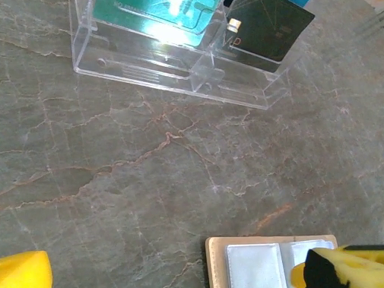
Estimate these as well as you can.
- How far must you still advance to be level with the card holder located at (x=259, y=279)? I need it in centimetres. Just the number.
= 8.4
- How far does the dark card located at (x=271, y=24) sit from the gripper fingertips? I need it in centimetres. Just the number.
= 22.4
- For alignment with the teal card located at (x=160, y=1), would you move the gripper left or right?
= left
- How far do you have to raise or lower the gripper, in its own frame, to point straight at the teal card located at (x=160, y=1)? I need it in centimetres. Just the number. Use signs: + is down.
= -7.7
